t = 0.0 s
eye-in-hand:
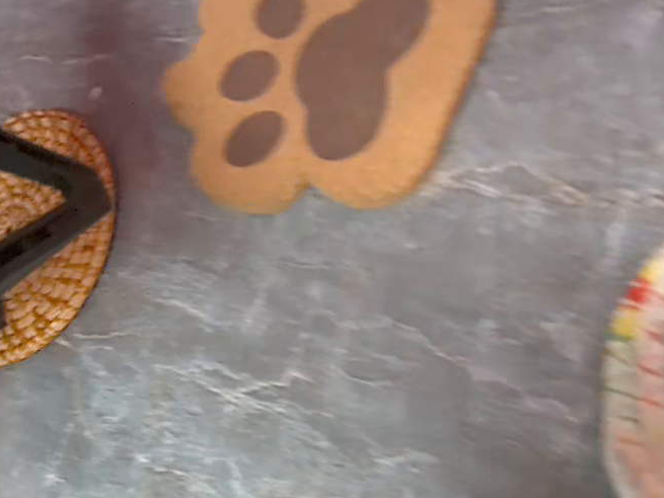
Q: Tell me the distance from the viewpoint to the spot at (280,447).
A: 21.4 cm.
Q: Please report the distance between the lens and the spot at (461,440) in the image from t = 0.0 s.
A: 19.6 cm.
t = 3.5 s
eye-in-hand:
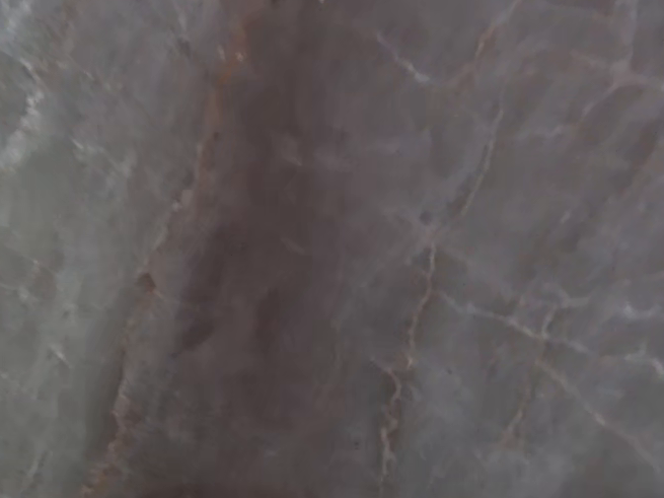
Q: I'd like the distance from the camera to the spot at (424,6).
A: 14.1 cm.
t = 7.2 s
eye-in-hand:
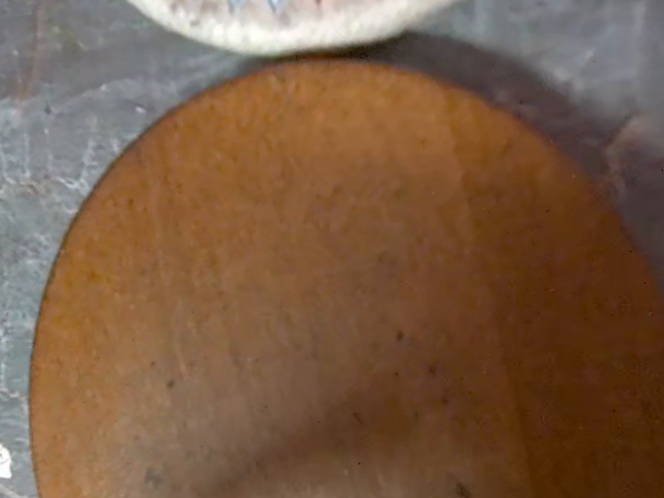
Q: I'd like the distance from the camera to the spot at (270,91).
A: 10.7 cm.
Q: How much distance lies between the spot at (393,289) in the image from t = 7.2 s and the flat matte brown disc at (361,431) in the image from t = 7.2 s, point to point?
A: 2.1 cm.
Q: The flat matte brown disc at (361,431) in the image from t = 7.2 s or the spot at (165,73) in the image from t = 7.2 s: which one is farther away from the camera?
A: The spot at (165,73) in the image from t = 7.2 s.
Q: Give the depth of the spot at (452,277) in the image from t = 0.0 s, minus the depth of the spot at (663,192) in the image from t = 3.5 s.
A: 9.2 cm.
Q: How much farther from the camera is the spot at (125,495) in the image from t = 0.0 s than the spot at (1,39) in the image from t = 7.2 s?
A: 8.7 cm.
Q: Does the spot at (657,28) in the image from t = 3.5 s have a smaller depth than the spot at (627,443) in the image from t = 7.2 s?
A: No.
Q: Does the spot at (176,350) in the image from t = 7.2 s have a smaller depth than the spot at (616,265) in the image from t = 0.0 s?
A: Yes.
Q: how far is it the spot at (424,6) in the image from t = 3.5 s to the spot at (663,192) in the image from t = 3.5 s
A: 5.6 cm.
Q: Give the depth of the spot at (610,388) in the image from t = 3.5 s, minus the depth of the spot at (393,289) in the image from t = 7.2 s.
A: 2.0 cm.
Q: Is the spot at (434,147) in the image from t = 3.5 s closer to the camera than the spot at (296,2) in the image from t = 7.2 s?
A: No.
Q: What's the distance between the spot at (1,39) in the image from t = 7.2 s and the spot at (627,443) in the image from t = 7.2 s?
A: 13.3 cm.
